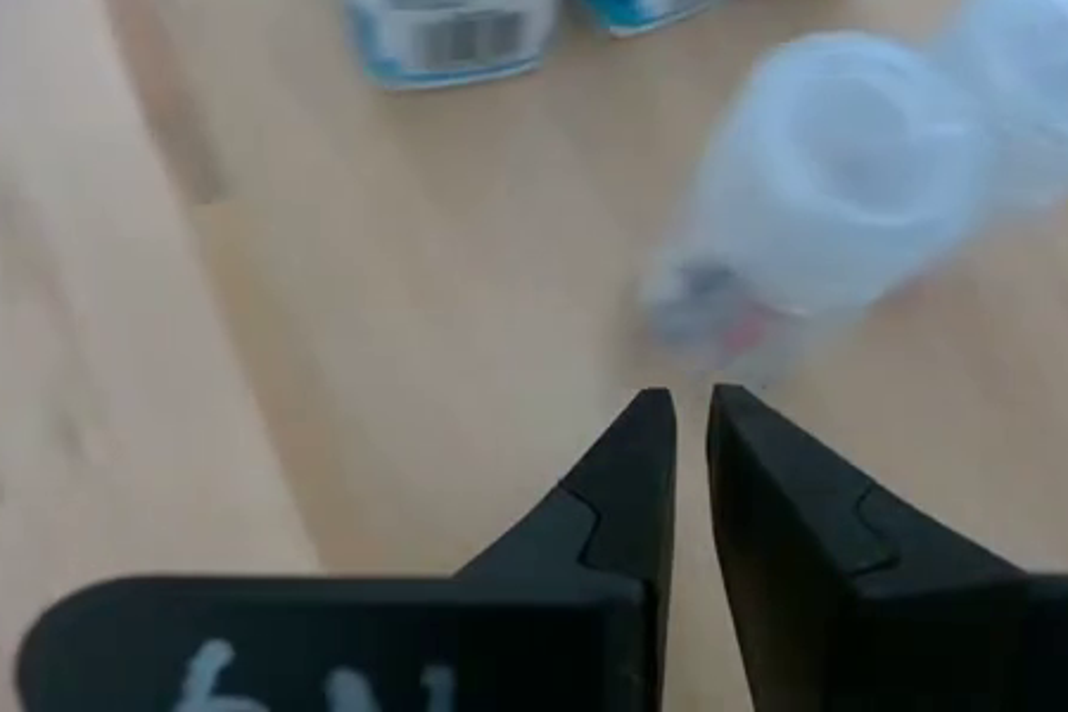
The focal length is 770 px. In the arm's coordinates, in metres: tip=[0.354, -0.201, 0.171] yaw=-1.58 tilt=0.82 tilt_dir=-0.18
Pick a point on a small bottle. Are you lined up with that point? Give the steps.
Small bottle: at (1054, 46)
Where the gripper would land if lowered vertically: (648, 463)
Offset right in the image ≈ 0.047 m
Offset up in the image ≈ 0.046 m
Image right, in the arm's axes = (cos(yaw), sin(yaw)) = (cos(-1.58), sin(-1.58)) = (-0.009, -1.000)
Image up, in the arm's axes = (-sin(yaw), cos(yaw)) = (1.000, -0.009)
Move = offset right * image right + offset up * image up = 0.047 * (-0.009, -1.000) + 0.046 * (1.000, -0.009) = (0.046, -0.047) m
Target = tip + move = (0.354, -0.201) + (0.046, -0.047) = (0.400, -0.248) m
Distance to move = sqrt(0.046^2 + (-0.047)^2) = 0.066 m
Lined up (within 0.02 m)? 0.066 >= 0.02, so no
